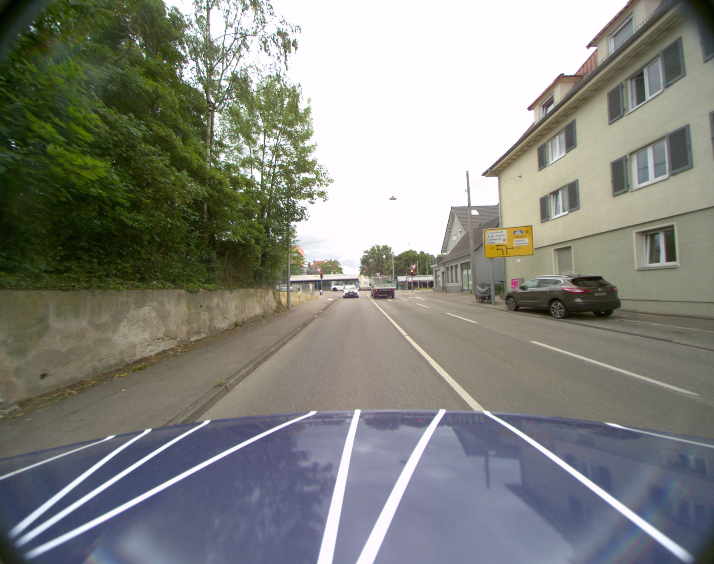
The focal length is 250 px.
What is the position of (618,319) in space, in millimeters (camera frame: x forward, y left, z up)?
(8720, -9035, -1220)

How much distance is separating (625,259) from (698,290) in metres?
2.33

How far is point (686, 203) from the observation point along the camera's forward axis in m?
7.82

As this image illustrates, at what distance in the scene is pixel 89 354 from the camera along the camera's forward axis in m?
4.20

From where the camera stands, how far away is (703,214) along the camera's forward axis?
7.50 meters

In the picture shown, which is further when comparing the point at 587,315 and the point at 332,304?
the point at 332,304

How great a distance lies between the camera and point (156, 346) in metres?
5.62

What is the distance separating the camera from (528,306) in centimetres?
1054

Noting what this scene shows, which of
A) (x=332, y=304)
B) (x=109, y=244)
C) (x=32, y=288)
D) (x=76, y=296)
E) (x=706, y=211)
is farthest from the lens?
(x=332, y=304)

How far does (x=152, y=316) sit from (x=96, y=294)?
125cm

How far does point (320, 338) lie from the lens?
8.06m

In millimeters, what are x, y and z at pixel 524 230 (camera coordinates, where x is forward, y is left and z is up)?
(13925, -9228, 2999)

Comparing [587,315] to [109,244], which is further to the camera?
[587,315]

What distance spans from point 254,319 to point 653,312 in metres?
15.2

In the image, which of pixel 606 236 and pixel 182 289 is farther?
pixel 606 236

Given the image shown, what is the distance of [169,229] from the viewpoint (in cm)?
531

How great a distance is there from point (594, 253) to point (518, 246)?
11.3 ft

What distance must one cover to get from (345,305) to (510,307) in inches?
435

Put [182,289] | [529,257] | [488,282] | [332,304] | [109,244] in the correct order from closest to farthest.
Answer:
[109,244] → [182,289] → [529,257] → [332,304] → [488,282]

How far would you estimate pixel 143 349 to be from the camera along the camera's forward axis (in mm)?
5287

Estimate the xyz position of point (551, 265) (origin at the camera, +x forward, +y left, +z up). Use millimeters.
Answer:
(13478, -10370, 1052)

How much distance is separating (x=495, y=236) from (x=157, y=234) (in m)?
15.2

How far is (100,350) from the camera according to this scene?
438cm
